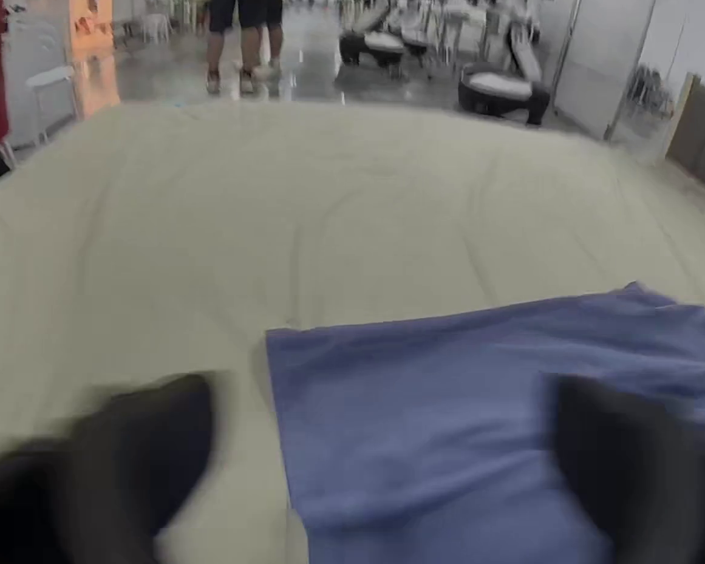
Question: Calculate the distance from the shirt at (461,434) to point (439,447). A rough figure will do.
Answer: Roughly 2 centimetres.

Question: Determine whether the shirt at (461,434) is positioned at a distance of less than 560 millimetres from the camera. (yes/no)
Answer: Yes.

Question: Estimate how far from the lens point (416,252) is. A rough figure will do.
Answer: Roughly 41 centimetres.

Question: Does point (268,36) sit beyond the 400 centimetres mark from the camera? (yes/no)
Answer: No.

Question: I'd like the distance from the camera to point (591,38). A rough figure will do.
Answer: Roughly 202 centimetres.

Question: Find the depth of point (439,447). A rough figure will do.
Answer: Roughly 24 centimetres.

